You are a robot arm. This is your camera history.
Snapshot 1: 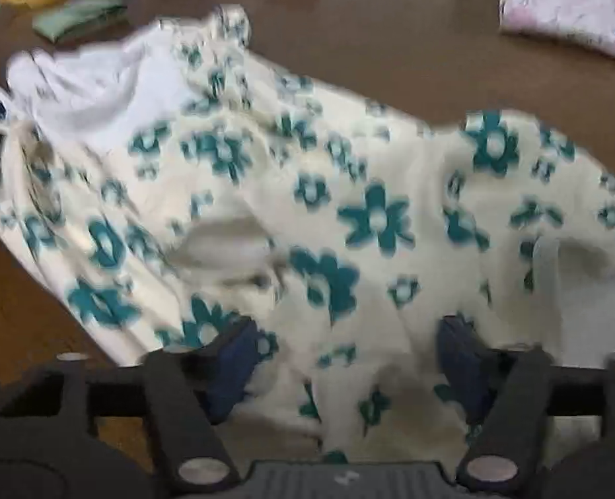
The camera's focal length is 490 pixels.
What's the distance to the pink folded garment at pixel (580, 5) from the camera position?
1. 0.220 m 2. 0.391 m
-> 2. 0.391 m
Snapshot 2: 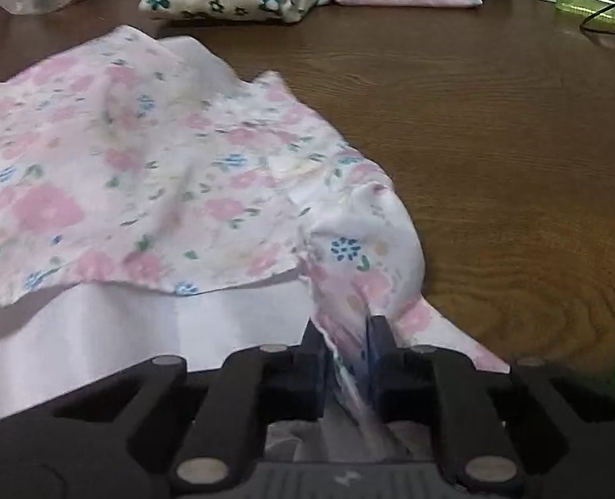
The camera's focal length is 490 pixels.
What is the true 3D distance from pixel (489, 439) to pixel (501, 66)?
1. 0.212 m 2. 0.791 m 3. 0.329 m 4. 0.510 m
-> 3. 0.329 m
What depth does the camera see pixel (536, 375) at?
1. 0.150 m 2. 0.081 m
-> 2. 0.081 m
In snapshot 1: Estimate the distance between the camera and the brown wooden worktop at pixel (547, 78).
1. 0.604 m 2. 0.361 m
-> 2. 0.361 m
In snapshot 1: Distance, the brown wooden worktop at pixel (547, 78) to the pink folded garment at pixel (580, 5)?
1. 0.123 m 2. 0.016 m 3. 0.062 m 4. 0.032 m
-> 1. 0.123 m
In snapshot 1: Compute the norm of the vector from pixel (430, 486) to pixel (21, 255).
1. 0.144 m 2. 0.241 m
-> 2. 0.241 m
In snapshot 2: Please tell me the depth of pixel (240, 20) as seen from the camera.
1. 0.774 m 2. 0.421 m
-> 2. 0.421 m
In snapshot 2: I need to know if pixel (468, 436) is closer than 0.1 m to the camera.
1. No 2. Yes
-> 2. Yes
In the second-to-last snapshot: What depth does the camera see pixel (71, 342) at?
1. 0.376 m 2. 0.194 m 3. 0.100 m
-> 2. 0.194 m
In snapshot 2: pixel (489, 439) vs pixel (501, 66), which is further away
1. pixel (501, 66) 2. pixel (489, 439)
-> 1. pixel (501, 66)
